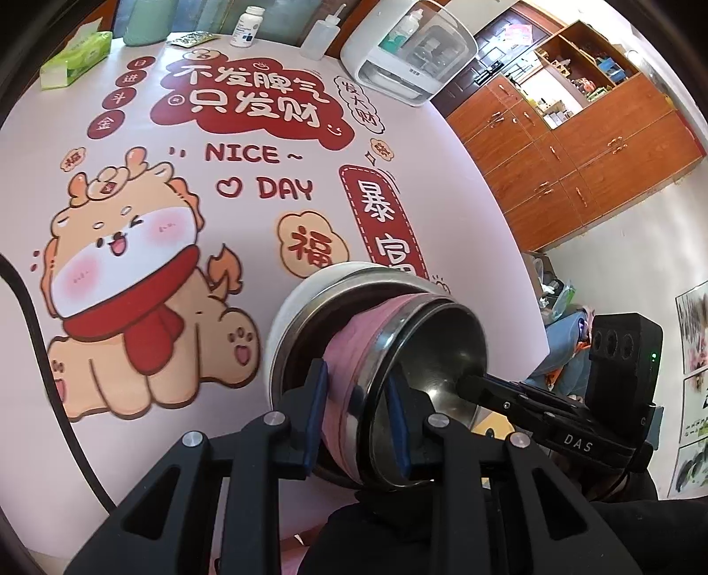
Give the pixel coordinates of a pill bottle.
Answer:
(246, 26)

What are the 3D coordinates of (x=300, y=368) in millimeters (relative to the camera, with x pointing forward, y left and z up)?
(142, 28, -37)

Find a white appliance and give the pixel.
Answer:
[407, 48]

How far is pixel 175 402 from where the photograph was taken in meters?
0.165

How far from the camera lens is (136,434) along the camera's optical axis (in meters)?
0.138

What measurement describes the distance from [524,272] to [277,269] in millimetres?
609

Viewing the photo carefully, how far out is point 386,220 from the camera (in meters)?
0.357

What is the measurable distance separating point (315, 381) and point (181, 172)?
26.4 cm

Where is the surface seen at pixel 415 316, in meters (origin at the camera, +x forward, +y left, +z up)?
(0.116, -0.027, -0.007)

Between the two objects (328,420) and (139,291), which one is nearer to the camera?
(328,420)

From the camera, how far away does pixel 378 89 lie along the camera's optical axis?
0.525m

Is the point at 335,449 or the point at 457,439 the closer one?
the point at 457,439

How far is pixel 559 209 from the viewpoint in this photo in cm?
135.2

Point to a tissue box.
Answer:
(75, 58)

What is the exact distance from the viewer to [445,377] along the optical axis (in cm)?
17.1

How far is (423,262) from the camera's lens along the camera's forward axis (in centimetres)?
36.8

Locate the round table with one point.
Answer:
[132, 79]

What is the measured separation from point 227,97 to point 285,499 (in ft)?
1.626

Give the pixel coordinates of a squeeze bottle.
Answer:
(320,35)

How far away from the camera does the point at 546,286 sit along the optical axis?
1.475 m

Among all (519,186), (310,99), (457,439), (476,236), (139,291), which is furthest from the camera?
(519,186)

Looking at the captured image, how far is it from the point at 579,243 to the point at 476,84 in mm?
1945
